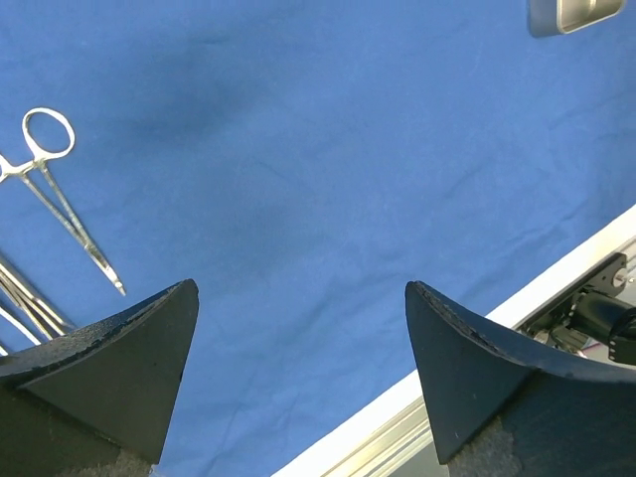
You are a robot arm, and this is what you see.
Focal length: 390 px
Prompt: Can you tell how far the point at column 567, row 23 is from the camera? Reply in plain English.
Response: The distance from the camera to the point at column 567, row 23 is 346mm.

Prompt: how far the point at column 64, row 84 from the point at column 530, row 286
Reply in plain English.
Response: distance from the point at column 64, row 84 to the point at column 530, row 286 is roughly 506mm

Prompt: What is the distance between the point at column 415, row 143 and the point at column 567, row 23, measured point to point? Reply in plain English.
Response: The segment joining the point at column 415, row 143 and the point at column 567, row 23 has a length of 179mm.

